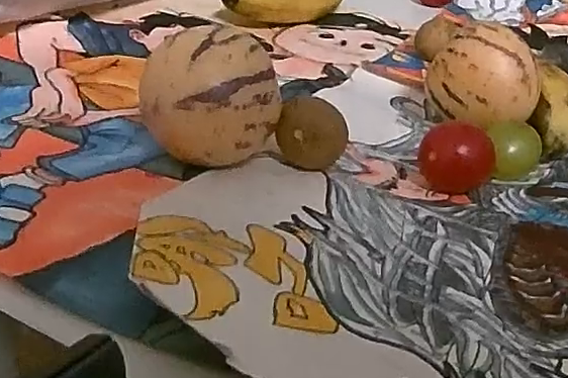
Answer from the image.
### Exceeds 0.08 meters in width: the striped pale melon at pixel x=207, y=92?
Nope.

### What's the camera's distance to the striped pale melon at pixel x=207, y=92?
0.249 meters.

